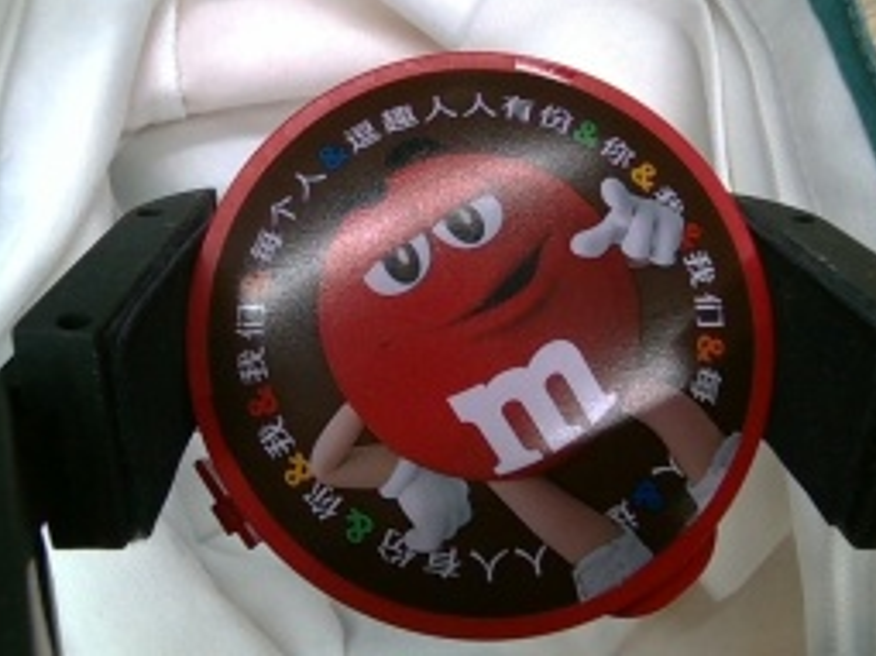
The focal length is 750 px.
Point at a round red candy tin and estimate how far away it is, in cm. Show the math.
Position in the image: (482, 324)
Edge pixels: (190, 346), (771, 346)
Span in pixels = 771 - 190 = 581 px
True span ≈ 5.7 cm
Distance from the camera = focal length * true span / span in pixels = 750 * 5.7 / 581 = 7.4 cm
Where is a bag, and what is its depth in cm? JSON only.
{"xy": [139, 18], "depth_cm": 21.4}
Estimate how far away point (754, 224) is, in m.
0.09
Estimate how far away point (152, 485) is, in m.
0.07
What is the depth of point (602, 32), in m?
0.20
